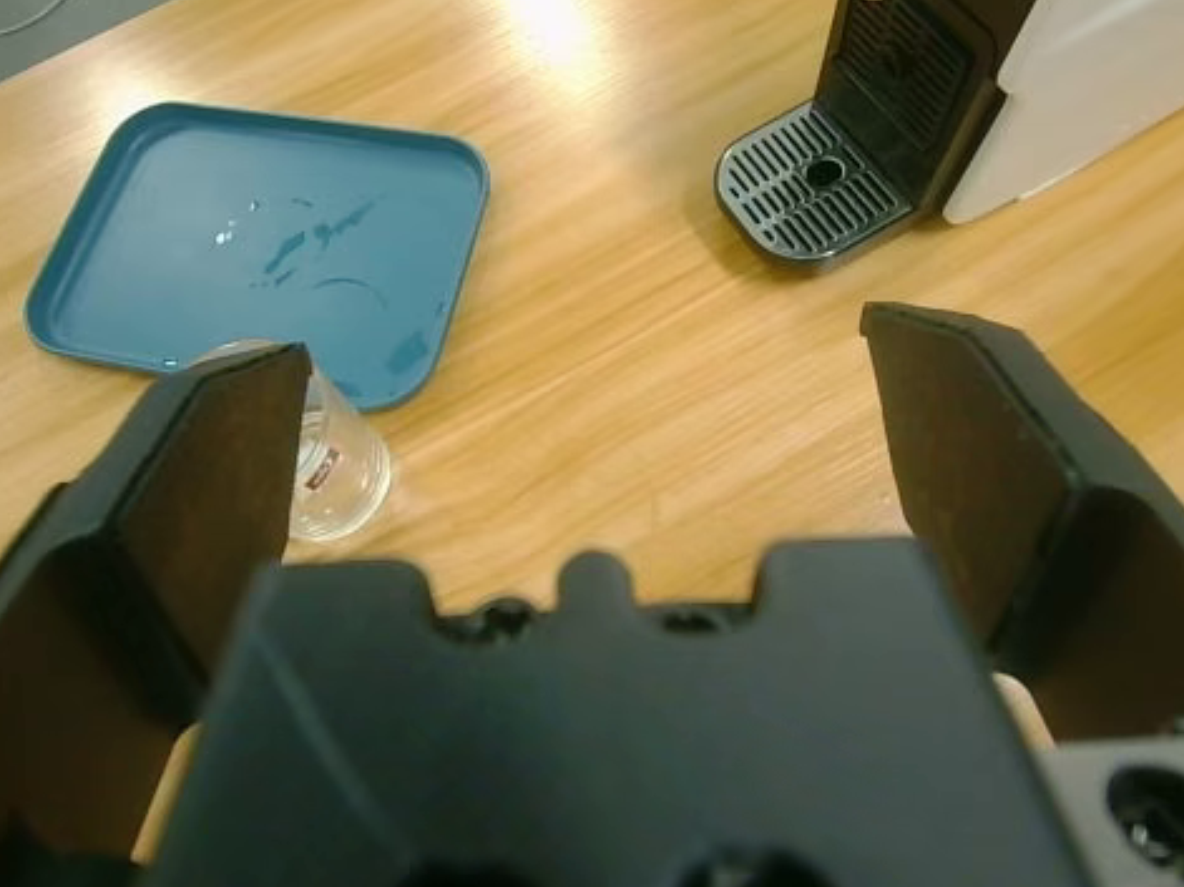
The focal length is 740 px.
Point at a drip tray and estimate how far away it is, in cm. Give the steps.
Position in the image: (798, 187)
Edges: (746, 134), (858, 250)
Apparent span = √((858 - 746)² + (250 - 134)²) = 161 px
Actual span ≈ 8.6 cm
Depth = focal length · actual span / apparent span = 740 · 8.6 / 161 = 39.5 cm
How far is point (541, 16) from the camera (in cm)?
46.8
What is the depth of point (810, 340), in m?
0.372
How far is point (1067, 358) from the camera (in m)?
0.356
